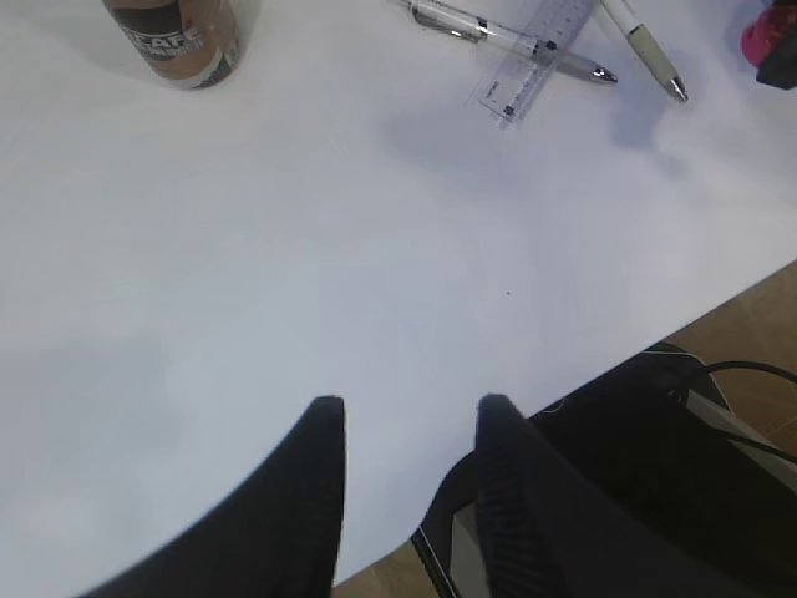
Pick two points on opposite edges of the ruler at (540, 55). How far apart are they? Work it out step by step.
Real size ≈ 2.7 cm
Edge pixels: (520, 41), (555, 66)
Size in pixels = √((555 - 520)² + (66 - 41)²) = 43 px
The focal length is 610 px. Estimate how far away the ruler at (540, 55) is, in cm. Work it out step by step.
Depth = focal length · real size / size in pixels = 610 · 2.7 / 43 = 38.3 cm
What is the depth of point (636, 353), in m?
0.371
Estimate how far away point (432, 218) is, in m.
0.376
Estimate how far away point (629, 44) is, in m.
0.393
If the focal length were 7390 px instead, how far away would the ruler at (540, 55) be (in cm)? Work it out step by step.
Depth = focal length · real size / size in pixels = 7390 · 2.7 / 43 = 464.0 cm
